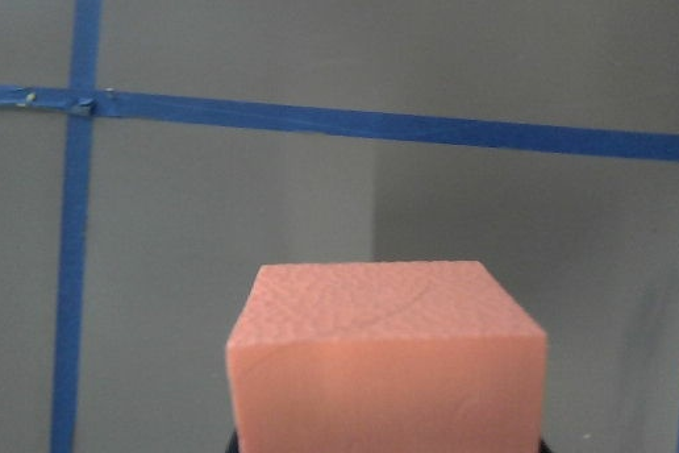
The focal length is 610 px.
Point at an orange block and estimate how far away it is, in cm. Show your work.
Pixel: (387, 381)
Endpoints: (232, 394), (541, 394)
Size in pixels = 541 - 232 = 309 px
Physical size ≈ 5.7 cm
Distance = focal length * physical size / size in pixels = 610 * 5.7 / 309 = 11.3 cm
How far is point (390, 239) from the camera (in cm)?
23.4
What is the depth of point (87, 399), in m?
0.241
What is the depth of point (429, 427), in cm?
11.3
